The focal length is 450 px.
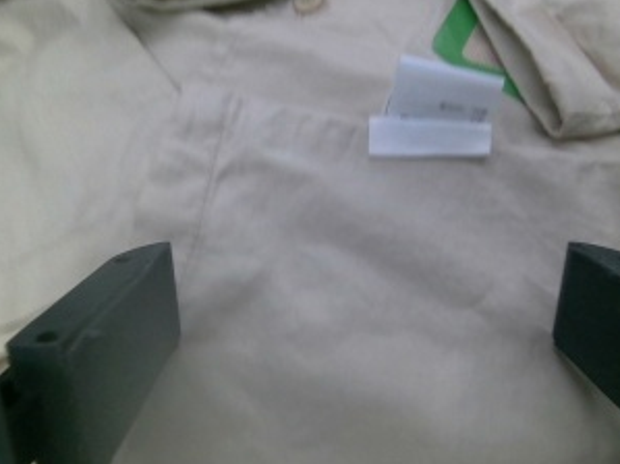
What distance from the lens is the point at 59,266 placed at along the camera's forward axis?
0.379 ft

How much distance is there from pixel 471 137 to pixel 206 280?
77 mm

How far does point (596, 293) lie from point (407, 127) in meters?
0.065

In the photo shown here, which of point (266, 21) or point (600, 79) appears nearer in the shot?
point (600, 79)

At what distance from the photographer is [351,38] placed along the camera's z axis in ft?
0.488

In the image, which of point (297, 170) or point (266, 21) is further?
point (266, 21)

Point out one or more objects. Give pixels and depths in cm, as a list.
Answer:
- white label (432,117): 12.0 cm

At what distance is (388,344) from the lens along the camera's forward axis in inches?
3.90

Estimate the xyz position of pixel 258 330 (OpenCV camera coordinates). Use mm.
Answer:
(-12, 22, 103)

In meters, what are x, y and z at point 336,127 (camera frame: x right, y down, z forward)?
(0.008, -0.029, 0.127)

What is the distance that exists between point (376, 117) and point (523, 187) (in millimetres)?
44

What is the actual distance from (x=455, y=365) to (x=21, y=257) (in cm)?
11.0

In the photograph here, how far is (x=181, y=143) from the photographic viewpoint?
0.426 feet

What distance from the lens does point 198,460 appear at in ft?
0.299

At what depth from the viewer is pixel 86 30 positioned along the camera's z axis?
15.9 centimetres

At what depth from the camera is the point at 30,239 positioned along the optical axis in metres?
0.120

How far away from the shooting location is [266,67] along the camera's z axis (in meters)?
0.142
